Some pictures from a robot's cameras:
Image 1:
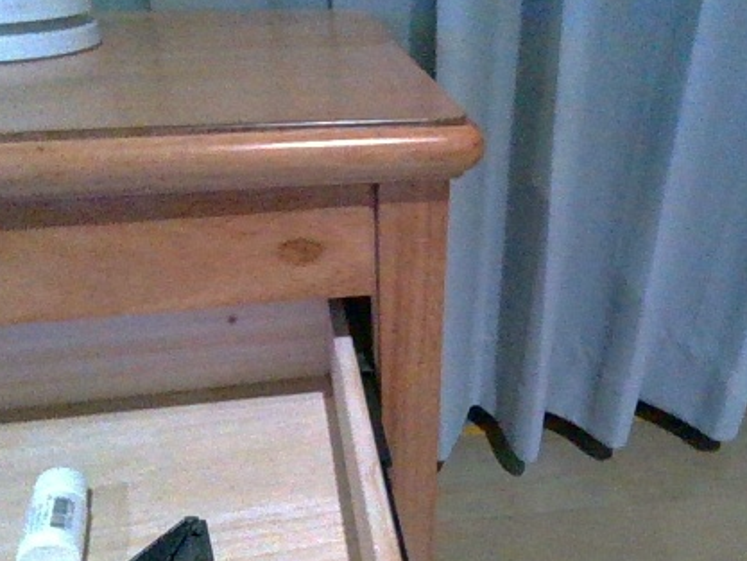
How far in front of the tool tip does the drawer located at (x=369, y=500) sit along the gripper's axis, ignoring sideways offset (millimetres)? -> 168 mm
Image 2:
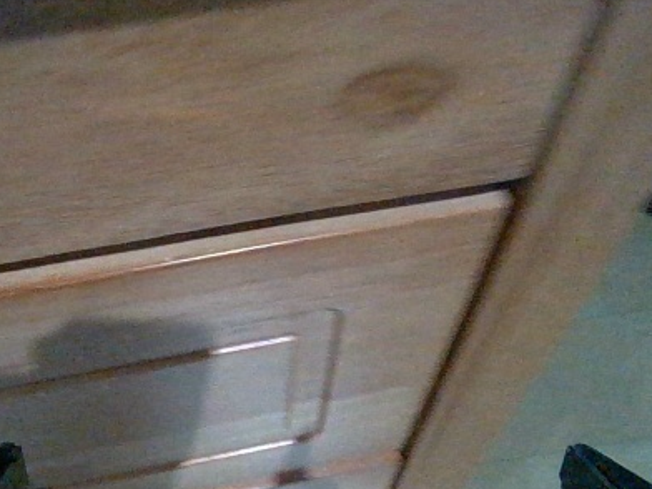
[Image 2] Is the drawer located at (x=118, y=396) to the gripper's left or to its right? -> left
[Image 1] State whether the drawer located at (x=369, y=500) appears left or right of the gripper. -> left
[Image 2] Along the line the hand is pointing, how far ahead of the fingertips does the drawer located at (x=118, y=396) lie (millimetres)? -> 84 mm
